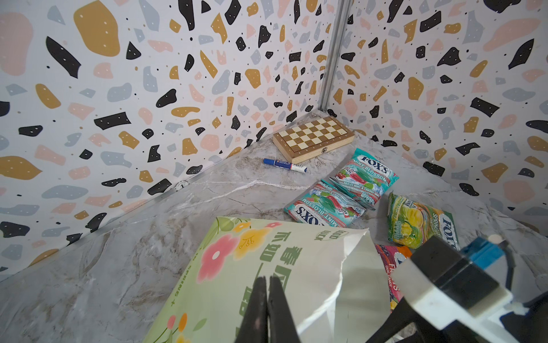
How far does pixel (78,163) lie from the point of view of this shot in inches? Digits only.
14.5
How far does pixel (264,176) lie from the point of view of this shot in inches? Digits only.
21.6
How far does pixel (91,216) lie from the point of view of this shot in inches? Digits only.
17.2
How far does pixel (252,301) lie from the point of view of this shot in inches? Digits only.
3.1
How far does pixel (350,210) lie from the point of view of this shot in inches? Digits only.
18.3
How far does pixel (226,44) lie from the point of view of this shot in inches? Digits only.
17.0
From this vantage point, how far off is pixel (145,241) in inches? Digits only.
16.8
